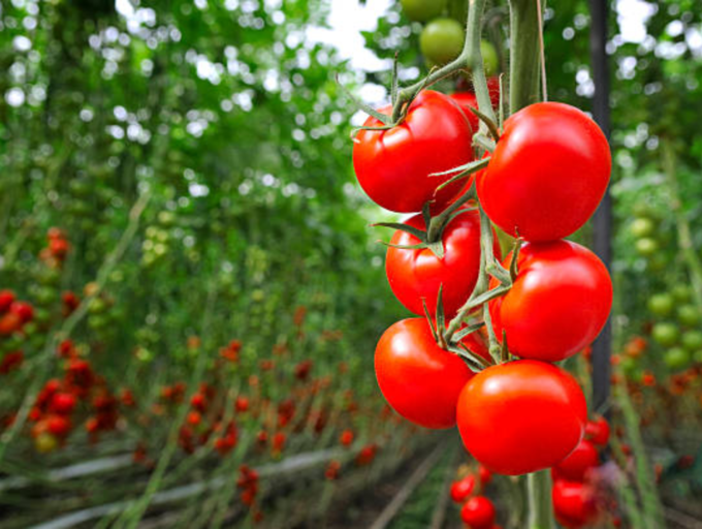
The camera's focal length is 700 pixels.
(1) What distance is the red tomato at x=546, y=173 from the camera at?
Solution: It's 14 inches away.
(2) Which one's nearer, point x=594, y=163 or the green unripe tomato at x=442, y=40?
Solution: That would be point x=594, y=163.
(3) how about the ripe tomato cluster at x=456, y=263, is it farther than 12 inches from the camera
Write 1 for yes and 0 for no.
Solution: 1
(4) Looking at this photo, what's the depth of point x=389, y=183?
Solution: Depth: 15 inches.
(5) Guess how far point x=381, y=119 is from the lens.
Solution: It's roughly 16 inches from the lens.
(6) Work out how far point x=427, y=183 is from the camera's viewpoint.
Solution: 15 inches or so.
